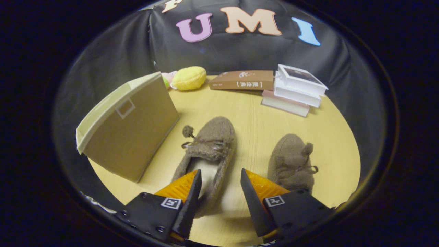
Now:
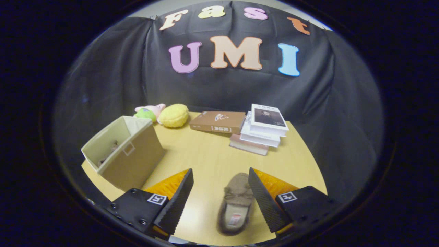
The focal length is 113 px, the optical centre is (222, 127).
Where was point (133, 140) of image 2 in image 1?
[134, 95]
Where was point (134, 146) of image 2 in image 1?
[134, 105]
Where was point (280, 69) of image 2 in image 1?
[300, 37]
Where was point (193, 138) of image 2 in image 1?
[215, 97]
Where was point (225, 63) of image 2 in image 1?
[242, 29]
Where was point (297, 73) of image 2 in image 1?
[318, 43]
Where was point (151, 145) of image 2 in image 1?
[160, 105]
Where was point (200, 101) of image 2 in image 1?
[217, 65]
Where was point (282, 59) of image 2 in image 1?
[299, 29]
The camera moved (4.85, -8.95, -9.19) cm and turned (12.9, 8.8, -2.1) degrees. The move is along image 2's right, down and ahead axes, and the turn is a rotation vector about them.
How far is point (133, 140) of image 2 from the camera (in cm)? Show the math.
Same point in image 1: (134, 95)
Lens distortion: too large to triangulate
Depth ≈ 24.8 cm
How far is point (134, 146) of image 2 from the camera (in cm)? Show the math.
Same point in image 1: (134, 105)
Lens distortion: too large to triangulate
Depth ≈ 24.8 cm
